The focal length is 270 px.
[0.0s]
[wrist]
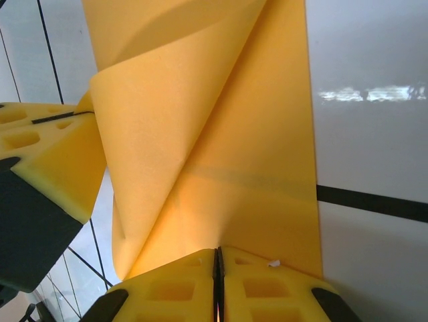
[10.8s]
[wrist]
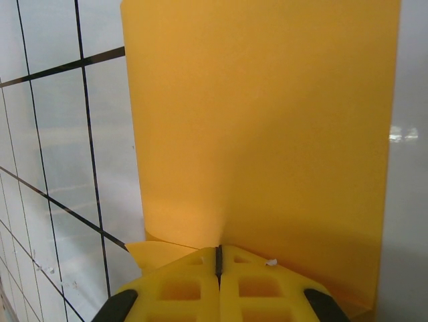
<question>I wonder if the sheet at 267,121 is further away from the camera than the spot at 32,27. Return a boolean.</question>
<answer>false</answer>
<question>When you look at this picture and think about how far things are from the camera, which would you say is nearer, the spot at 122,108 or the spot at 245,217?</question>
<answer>the spot at 245,217</answer>
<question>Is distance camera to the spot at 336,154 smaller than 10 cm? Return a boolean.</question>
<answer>true</answer>
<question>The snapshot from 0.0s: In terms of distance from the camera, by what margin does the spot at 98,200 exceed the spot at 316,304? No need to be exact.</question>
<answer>11 cm</answer>
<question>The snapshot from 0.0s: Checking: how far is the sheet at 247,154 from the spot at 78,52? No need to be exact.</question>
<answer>11 cm</answer>
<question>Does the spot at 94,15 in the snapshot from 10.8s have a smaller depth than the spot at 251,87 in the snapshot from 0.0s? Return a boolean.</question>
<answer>false</answer>
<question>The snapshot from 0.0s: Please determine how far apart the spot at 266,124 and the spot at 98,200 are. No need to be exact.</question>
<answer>13 cm</answer>
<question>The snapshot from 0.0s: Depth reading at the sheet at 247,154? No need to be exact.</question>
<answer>7 cm</answer>
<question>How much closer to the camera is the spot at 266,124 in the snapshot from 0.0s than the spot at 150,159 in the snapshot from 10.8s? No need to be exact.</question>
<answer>5 cm</answer>
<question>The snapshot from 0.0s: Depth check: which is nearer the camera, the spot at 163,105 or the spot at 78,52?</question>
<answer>the spot at 163,105</answer>
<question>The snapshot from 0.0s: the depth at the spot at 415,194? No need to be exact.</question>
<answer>5 cm</answer>
